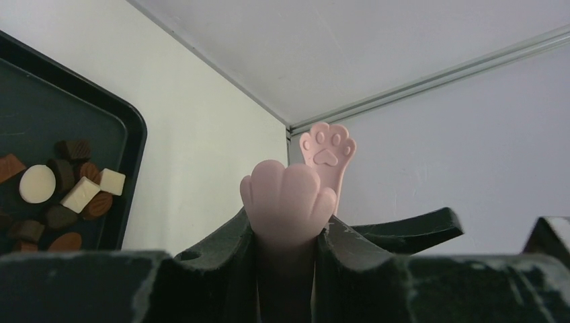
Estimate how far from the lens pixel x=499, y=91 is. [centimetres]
Somewhere near 65.6cm.

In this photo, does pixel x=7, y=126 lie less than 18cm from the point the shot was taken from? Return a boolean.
false

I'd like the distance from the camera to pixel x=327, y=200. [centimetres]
Approximately 9.8cm.

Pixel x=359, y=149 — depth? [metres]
Somewhere near 0.790m.

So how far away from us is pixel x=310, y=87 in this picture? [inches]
Depth: 29.1in.

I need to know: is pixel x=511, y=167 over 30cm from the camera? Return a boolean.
true

